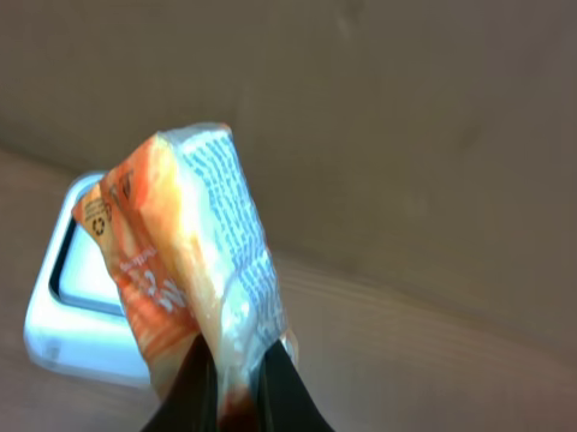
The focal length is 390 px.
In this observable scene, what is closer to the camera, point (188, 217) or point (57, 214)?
point (188, 217)

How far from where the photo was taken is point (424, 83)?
0.784 ft

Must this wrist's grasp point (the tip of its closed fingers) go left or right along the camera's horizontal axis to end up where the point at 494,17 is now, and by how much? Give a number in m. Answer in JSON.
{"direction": "right", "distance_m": 0.113}

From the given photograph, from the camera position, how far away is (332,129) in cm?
27.7

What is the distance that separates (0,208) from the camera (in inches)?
12.66

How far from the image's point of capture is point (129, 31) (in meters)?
0.250

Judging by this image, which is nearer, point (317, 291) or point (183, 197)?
point (183, 197)

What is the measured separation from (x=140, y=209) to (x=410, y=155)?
0.776 feet

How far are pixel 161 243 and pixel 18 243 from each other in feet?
1.013

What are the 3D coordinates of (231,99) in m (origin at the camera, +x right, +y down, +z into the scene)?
(-0.041, -0.083, 0.275)

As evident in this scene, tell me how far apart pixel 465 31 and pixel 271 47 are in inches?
4.19

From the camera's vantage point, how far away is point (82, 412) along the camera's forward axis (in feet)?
0.844

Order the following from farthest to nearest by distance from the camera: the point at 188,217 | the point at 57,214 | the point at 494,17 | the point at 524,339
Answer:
the point at 524,339 > the point at 57,214 > the point at 494,17 > the point at 188,217

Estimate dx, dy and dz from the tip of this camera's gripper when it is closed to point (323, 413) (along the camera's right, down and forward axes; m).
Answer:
(0.037, 0.119, 0.211)

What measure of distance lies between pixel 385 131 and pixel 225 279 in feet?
0.712

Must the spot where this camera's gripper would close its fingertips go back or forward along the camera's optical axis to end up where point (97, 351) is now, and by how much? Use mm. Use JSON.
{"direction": "forward", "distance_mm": 152}

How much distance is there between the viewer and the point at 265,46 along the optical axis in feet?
0.781

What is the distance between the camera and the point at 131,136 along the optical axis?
32.7cm

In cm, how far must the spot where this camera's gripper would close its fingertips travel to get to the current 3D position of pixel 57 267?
20.2

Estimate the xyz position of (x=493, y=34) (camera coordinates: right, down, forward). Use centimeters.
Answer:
(10.6, -9.5, 21.2)

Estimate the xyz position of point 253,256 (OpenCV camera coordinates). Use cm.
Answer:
(-0.8, 0.9, 8.9)

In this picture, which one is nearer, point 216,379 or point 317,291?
point 216,379

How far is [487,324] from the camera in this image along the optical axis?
395 millimetres

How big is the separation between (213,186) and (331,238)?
29.9cm

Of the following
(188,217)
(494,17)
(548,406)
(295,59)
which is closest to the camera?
(188,217)

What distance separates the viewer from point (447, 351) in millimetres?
367

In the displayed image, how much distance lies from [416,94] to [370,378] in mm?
227
